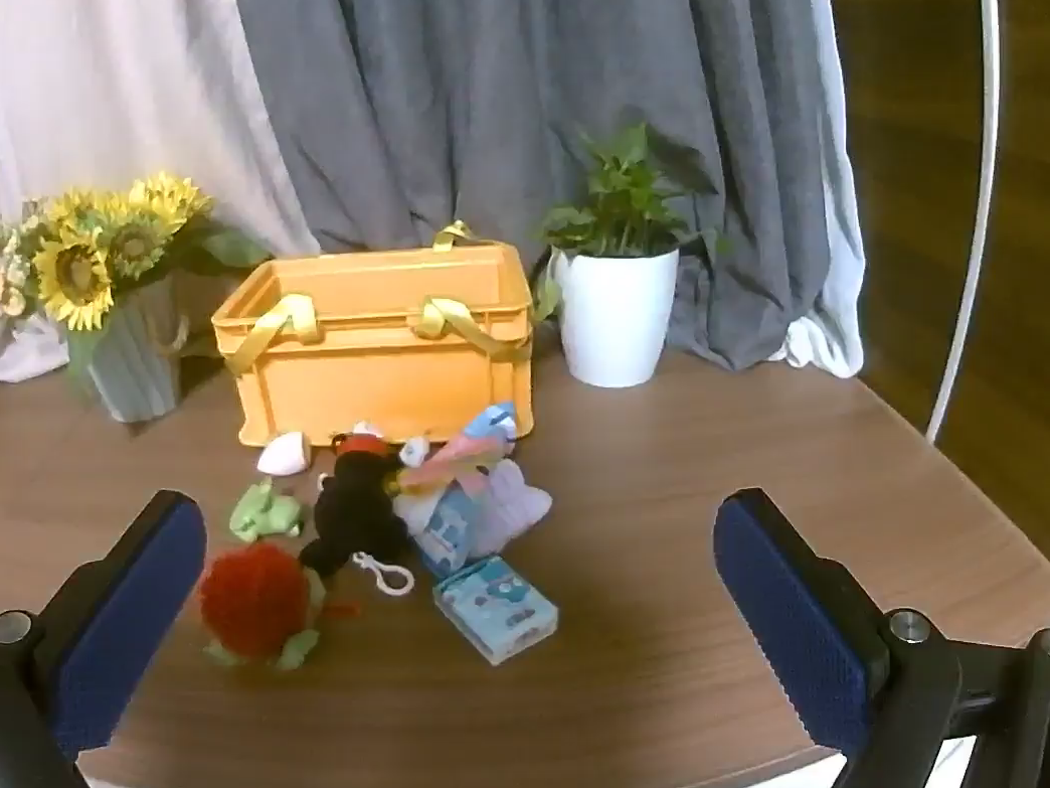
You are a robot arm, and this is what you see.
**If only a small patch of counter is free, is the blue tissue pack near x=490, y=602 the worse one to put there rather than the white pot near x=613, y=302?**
No

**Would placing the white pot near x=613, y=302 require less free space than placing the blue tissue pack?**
No

